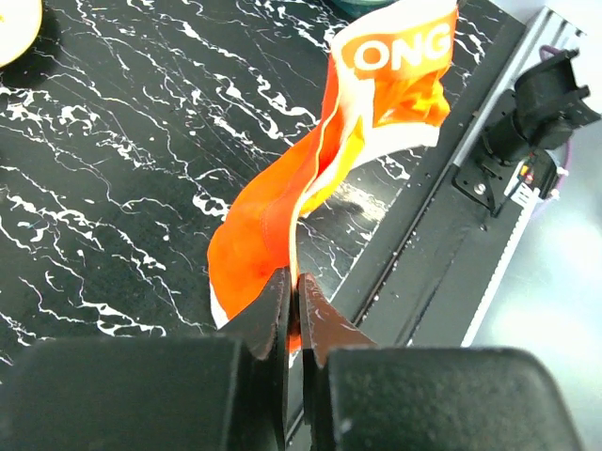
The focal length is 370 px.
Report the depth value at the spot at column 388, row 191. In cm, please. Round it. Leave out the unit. 48
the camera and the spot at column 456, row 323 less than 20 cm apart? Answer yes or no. No
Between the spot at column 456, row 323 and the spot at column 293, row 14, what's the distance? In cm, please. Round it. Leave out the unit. 48
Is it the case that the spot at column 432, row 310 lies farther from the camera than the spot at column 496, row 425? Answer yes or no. Yes
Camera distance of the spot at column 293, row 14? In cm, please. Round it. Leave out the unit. 53
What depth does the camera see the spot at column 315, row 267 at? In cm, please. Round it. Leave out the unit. 44
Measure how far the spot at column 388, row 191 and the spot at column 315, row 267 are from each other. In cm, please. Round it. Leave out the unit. 14
